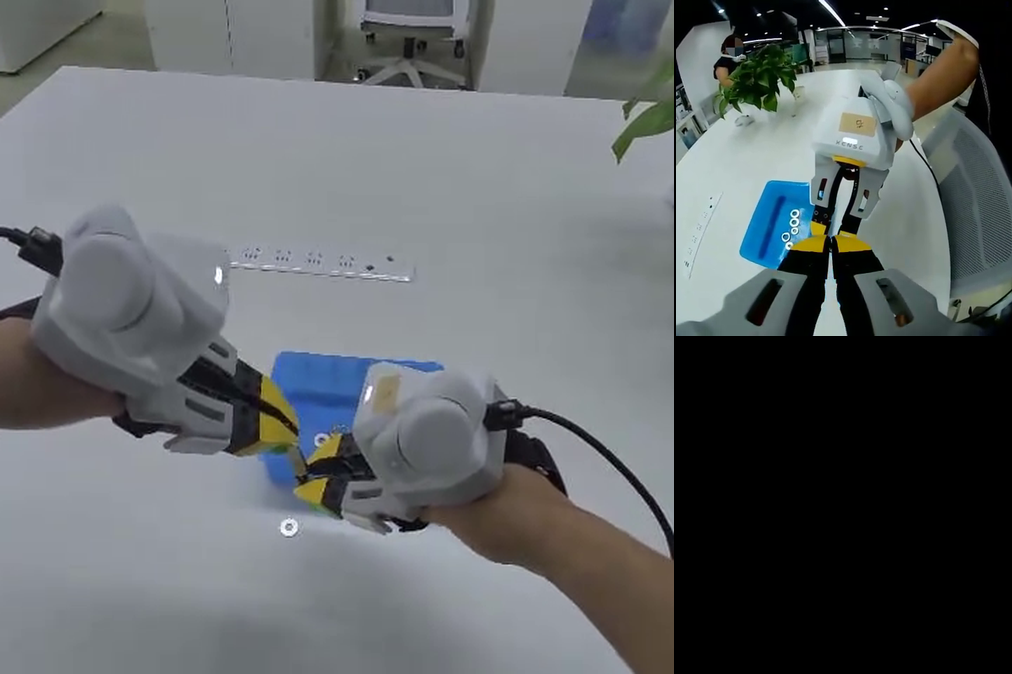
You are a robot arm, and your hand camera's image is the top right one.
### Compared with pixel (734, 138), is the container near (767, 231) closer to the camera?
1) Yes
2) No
1

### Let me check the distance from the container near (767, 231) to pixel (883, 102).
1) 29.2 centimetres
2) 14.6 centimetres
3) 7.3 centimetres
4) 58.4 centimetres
1

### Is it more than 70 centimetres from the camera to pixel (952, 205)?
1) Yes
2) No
2

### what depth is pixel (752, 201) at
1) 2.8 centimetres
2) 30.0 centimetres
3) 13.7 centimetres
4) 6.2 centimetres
2

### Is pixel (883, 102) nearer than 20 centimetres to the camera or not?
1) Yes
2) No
1

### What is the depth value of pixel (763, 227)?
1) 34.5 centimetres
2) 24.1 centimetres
2

